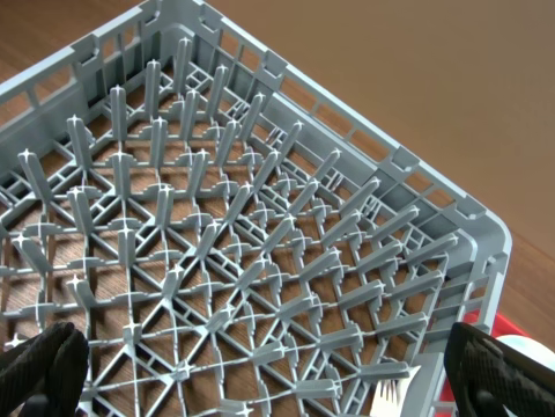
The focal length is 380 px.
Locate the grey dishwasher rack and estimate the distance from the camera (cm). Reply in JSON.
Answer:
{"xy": [244, 233], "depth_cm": 42.6}

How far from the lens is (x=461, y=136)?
0.524m

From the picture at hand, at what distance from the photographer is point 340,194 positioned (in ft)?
1.653

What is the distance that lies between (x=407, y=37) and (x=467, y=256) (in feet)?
0.923

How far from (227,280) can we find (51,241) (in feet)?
0.590

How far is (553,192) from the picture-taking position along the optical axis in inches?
20.11

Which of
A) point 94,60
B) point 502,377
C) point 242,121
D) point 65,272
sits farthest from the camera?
point 242,121

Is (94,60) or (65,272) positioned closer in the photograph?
(65,272)

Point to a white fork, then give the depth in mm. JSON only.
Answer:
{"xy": [392, 397], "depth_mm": 386}

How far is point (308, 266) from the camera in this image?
41.2 centimetres

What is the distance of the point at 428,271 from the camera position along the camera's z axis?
0.485m

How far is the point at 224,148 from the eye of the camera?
0.437m

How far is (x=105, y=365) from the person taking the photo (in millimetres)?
328

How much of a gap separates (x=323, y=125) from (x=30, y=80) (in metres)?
0.319

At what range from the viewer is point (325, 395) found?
13.93 inches

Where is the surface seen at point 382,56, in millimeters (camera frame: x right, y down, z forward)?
(140, -203, 504)

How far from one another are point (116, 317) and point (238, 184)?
20.4 cm

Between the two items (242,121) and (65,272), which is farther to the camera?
(242,121)

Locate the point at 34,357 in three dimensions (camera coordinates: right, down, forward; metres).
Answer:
(-0.049, 0.030, 0.074)
